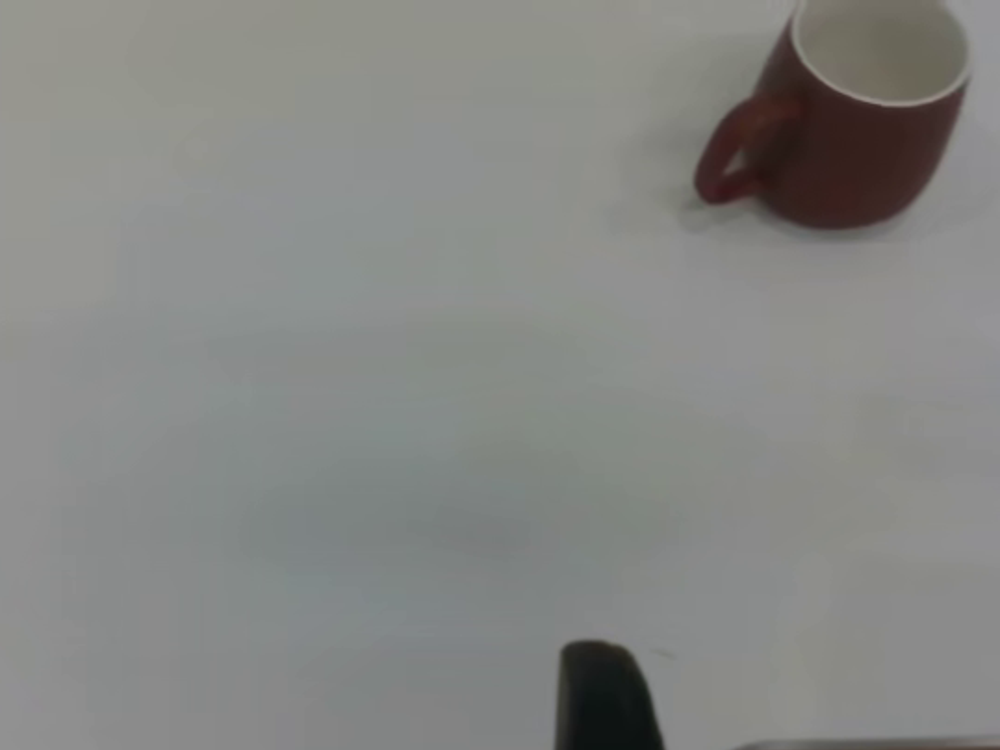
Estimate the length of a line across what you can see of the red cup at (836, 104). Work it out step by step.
Physical size ≈ 8.6 cm
Endpoints: (757, 86), (951, 131)
Apparent size = √((951 − 757)² + (131 − 86)²) = 199 px
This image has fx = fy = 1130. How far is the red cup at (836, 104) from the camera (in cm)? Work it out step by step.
Depth = focal length × physical size / apparent size = 1130 × 8.6 / 199 = 48.8 cm
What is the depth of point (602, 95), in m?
0.609
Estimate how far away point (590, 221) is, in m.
0.574
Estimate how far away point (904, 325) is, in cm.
54.1
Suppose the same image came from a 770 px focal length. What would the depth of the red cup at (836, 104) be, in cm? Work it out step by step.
Depth = focal length × physical size / apparent size = 770 × 8.6 / 199 = 33.3 cm
